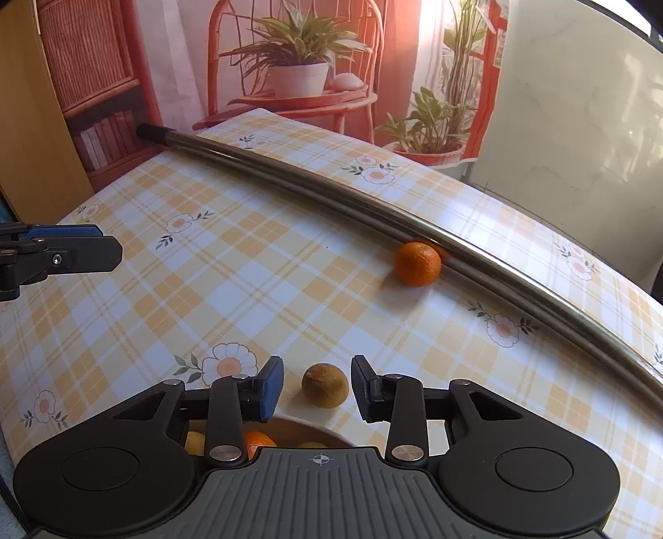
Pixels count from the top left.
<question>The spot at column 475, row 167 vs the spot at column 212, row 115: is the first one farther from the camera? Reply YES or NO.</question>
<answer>YES</answer>
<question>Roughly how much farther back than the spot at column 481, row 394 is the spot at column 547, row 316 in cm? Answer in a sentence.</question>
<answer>Relative to the spot at column 481, row 394, the spot at column 547, row 316 is further back by 12.3cm.</answer>
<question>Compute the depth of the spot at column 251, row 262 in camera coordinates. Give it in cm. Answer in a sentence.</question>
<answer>The range from the camera to the spot at column 251, row 262 is 26.0cm.</answer>
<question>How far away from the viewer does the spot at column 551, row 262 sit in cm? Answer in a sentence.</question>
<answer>From the lens, the spot at column 551, row 262 is about 26.0cm away.</answer>
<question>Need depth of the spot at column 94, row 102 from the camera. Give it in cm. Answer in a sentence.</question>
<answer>The camera sees the spot at column 94, row 102 at a depth of 41.1cm.</answer>
